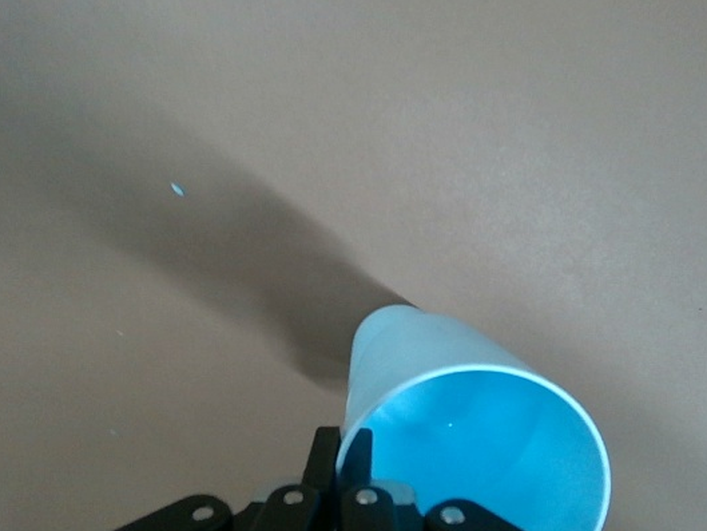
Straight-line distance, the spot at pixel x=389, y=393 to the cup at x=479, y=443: 9.1 cm.
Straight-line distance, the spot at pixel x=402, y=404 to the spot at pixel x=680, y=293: 22.4 cm.
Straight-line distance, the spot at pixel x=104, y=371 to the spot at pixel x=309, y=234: 15.2 cm.
